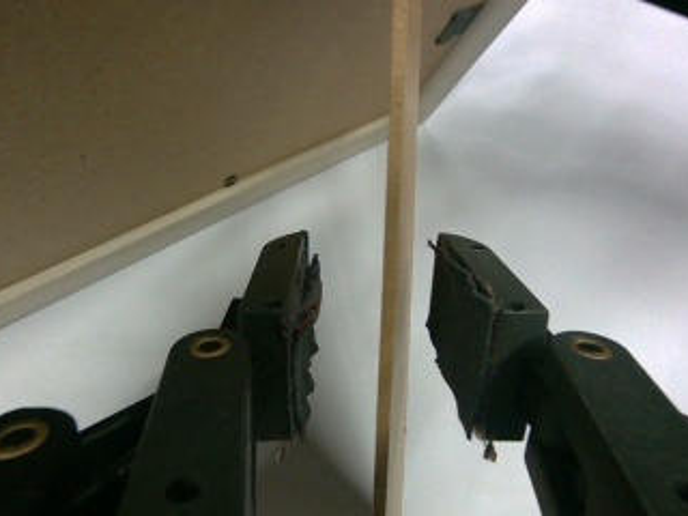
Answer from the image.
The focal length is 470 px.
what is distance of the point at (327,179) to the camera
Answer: The point at (327,179) sits about 227 mm away.
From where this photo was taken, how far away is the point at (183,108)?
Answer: Somewhere near 129 mm.
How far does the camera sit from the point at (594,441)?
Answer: Around 57 mm.
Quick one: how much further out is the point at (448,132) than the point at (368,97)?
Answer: Roughly 59 mm farther from the camera.
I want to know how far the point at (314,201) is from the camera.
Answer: Roughly 218 mm from the viewpoint.
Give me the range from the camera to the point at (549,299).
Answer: The camera is 201 mm from the point at (549,299).
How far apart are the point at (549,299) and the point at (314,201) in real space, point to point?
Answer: Looks like 111 mm.
